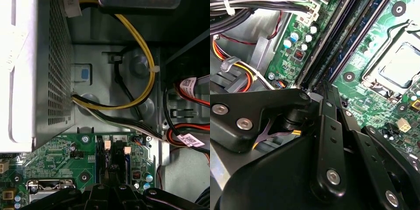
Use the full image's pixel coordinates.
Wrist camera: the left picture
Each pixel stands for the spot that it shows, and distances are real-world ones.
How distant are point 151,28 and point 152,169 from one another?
153 mm

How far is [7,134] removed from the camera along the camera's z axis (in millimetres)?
55

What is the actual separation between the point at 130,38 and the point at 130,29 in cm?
7.0

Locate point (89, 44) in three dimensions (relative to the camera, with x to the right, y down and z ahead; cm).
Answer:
(-2.0, -7.5, 21.6)

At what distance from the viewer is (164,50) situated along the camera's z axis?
217 mm

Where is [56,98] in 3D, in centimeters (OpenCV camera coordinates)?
(-2.7, -0.4, 9.6)

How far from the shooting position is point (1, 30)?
5.7 cm

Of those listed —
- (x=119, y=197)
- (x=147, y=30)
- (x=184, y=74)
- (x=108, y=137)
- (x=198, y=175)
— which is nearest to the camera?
(x=119, y=197)

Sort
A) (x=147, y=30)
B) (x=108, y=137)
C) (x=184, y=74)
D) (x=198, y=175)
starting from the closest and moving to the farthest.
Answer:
(x=184, y=74), (x=147, y=30), (x=108, y=137), (x=198, y=175)

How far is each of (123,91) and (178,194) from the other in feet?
0.488

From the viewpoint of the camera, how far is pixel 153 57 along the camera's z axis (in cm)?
21.8

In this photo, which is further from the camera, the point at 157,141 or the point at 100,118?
the point at 157,141

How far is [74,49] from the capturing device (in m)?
0.213

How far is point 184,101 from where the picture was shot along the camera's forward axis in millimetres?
216

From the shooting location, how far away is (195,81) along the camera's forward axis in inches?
5.78

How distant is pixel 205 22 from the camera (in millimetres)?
158

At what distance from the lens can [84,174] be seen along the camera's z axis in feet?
0.639

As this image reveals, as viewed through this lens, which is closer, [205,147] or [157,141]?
[205,147]

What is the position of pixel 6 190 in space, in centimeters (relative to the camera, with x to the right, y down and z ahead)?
(-10.8, 9.3, 18.2)

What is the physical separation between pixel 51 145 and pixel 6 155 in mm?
52

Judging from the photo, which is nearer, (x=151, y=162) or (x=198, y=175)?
(x=151, y=162)

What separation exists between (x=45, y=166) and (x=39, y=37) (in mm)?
166

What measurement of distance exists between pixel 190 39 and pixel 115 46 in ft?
0.280
